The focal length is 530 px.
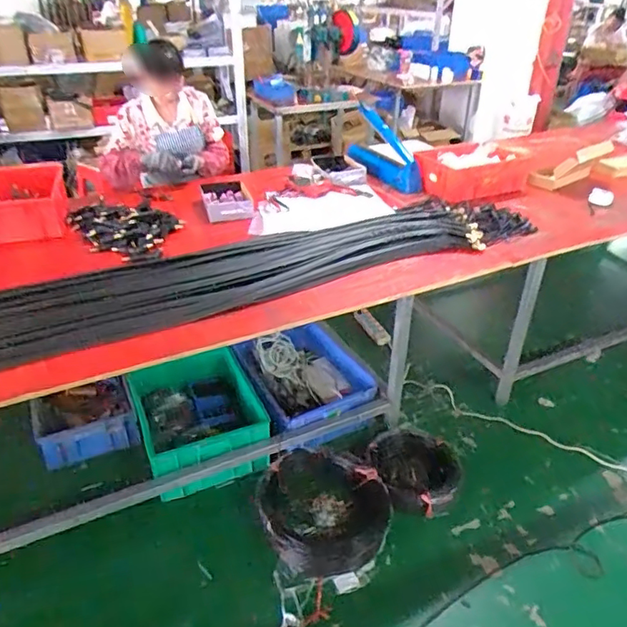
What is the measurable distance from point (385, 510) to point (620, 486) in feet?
2.756

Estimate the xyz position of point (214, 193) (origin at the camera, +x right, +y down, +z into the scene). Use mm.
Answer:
(-405, -490, 2153)

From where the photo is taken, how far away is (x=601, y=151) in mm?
2143

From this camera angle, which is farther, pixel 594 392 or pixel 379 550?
pixel 594 392

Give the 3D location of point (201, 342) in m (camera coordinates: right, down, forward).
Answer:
(-0.282, 0.074, 1.328)

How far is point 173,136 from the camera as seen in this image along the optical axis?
95.54 inches

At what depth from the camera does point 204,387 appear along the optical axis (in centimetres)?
205.3

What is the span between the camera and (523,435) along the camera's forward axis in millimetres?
2067

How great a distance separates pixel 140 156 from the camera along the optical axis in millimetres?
2449

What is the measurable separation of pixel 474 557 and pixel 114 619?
1057 mm

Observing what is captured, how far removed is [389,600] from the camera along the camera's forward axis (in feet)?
4.951

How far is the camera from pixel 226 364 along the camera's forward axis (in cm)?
208.6

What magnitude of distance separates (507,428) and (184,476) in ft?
4.111

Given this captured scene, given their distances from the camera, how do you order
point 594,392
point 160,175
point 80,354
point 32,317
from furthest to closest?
1. point 160,175
2. point 594,392
3. point 32,317
4. point 80,354

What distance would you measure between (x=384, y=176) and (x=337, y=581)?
60.25 inches

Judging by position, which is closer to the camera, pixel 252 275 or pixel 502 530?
pixel 252 275

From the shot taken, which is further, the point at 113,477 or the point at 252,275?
the point at 113,477

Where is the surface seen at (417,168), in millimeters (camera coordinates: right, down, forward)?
(423, -592, 2160)

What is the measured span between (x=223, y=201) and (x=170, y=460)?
99.2 cm

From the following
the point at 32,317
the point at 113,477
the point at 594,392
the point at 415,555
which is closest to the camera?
the point at 32,317

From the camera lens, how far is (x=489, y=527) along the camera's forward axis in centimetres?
171.0

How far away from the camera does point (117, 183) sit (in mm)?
2215

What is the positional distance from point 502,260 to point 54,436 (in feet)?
5.231
